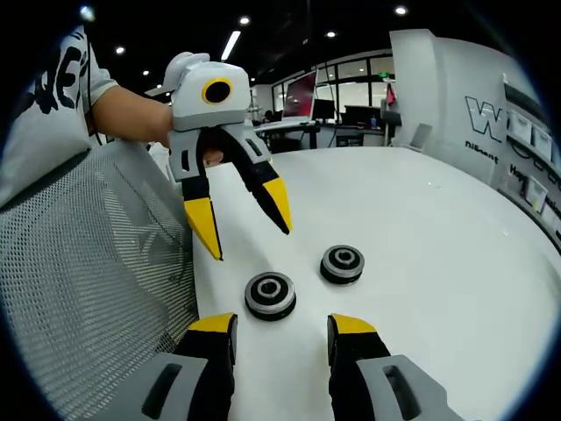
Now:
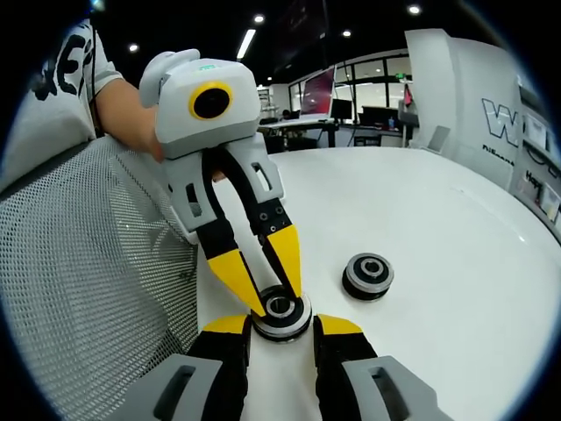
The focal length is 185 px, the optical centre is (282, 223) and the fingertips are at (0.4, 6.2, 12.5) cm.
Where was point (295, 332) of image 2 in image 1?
[280, 309]
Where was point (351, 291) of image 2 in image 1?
[328, 277]
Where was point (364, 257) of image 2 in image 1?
[338, 248]
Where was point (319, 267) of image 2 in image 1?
[300, 258]
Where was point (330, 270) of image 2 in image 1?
[309, 261]
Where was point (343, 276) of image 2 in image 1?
[320, 265]
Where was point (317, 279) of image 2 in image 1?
[299, 267]
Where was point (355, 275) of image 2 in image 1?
[330, 263]
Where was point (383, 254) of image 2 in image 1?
[356, 247]
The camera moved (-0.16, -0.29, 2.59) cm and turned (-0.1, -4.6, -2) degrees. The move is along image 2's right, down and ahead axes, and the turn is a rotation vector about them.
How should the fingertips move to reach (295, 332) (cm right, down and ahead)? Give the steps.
Match in image 1: (280, 309)
Lens distortion: too large to triangulate
Depth ≈ 10.6 cm
Right of the camera ≈ 0.9 cm
Down from the camera ≈ 7.1 cm
From the fingertips = (right, down, depth) - fingertips = (0.9, 7.1, 10.6) - (0.4, 6.2, 12.5) = (0.5, 0.9, -1.9) cm
Is that point where the fingertips would close? yes
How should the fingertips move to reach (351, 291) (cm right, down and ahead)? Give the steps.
Match in image 1: (328, 277)
Lens distortion: too large to triangulate
Depth ≈ 13.3 cm
Right of the camera ≈ 5.5 cm
Down from the camera ≈ 5.4 cm
From the fingertips = (right, down, depth) - fingertips = (5.5, 5.4, 13.3) - (0.4, 6.2, 12.5) = (5.1, -0.8, 0.8) cm
Is that point where the fingertips would close? no
